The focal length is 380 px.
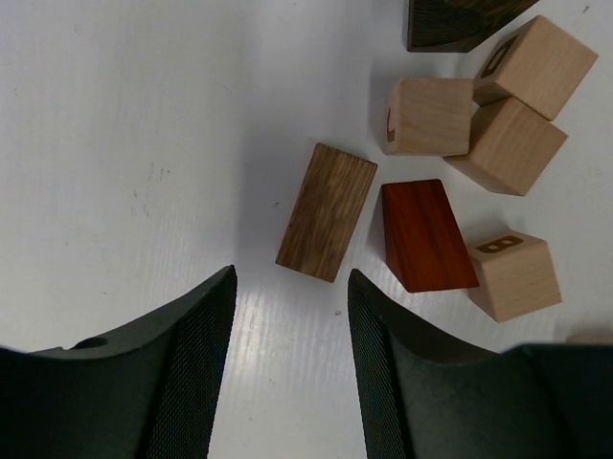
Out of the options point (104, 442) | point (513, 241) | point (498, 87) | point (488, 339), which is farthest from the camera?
point (488, 339)

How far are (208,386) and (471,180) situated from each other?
150mm

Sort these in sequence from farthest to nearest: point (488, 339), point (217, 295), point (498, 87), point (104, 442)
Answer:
point (488, 339) → point (498, 87) → point (217, 295) → point (104, 442)

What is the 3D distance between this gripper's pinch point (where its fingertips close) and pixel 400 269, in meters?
0.048

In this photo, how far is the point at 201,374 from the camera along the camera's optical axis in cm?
10.5

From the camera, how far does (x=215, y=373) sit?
11.9 cm

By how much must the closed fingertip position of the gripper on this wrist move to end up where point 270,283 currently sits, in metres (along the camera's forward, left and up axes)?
(0.044, 0.012, -0.009)

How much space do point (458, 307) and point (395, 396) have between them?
5.43 inches

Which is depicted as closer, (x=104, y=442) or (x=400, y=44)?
(x=104, y=442)

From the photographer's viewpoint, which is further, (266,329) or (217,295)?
(266,329)

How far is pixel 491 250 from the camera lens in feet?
0.556

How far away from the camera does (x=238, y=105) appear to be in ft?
0.584

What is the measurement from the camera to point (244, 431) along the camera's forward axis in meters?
0.208

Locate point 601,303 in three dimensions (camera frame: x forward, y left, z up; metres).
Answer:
(0.192, -0.154, -0.037)

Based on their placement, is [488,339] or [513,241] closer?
[513,241]

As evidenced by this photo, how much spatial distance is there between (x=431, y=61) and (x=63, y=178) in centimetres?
18.7

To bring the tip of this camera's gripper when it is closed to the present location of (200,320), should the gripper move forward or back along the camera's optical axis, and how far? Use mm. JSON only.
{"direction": "back", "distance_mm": 46}

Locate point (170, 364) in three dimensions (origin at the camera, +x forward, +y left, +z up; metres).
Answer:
(0.082, 0.029, -0.029)

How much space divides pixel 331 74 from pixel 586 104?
0.122 m

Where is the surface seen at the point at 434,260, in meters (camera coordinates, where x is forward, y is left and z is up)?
(0.158, -0.055, -0.012)

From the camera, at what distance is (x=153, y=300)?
0.195 metres

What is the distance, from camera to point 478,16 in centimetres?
13.4

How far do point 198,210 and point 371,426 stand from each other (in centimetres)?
12.9

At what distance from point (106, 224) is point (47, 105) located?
63mm

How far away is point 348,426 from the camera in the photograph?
0.206 m

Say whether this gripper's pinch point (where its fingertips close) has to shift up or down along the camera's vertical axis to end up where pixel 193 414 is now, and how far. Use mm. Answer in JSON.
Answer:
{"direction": "down", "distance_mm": 31}

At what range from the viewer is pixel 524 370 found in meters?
0.035
